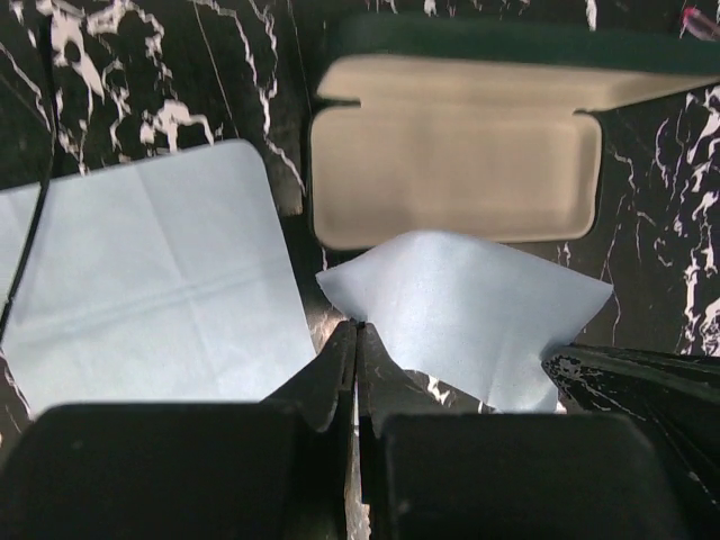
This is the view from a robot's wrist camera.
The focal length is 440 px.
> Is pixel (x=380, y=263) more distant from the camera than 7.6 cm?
Yes.
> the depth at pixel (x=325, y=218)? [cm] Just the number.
22.5
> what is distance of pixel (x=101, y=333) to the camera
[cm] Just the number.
21.0
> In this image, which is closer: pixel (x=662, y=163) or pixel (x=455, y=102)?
pixel (x=455, y=102)
